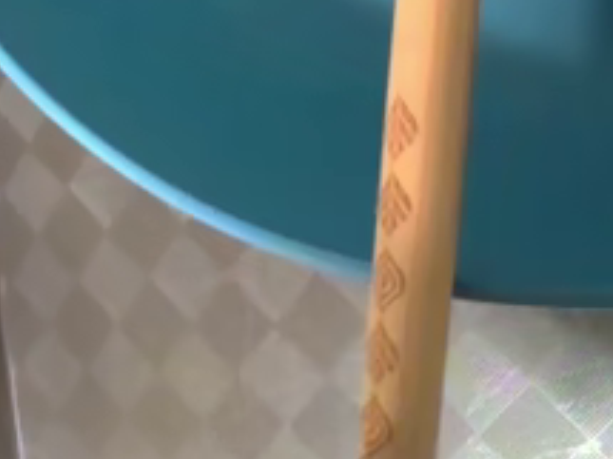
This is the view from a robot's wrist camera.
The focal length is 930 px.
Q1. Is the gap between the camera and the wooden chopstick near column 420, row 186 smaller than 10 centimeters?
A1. Yes.

